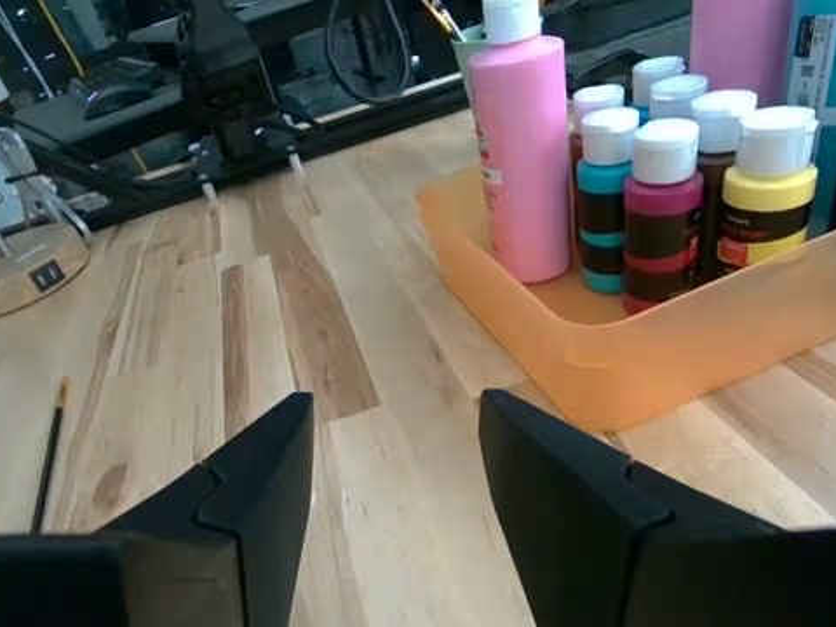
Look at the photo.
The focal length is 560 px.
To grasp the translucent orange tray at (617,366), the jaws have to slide right.
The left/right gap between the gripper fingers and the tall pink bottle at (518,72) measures seven centimetres to the right.
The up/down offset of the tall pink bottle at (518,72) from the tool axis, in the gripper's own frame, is seven centimetres up.
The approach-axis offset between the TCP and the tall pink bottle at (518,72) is twenty-one centimetres.
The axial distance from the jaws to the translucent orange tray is eleven centimetres.
